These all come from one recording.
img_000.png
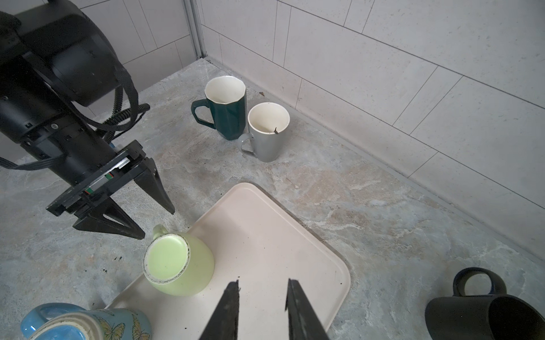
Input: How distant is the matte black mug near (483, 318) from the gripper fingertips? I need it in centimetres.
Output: Around 31.6 cm to the matte black mug near (483, 318).
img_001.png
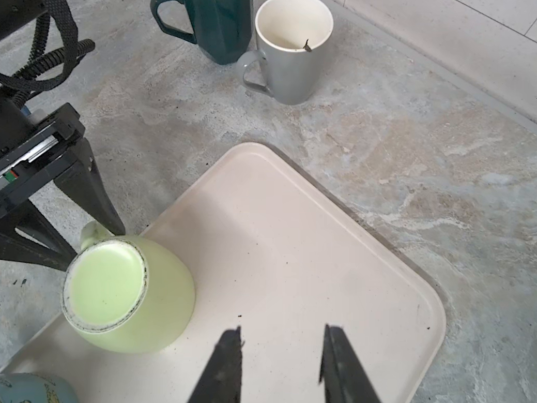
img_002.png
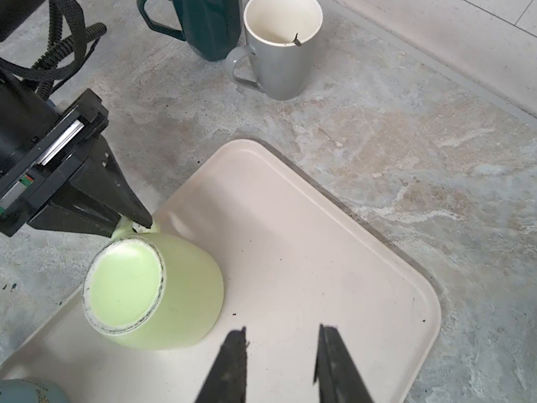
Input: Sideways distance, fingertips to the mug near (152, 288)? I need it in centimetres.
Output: It comes to 8.3 cm left.
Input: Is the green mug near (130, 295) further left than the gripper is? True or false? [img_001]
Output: True
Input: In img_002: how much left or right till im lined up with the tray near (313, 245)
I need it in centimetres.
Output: About 3.6 cm right.
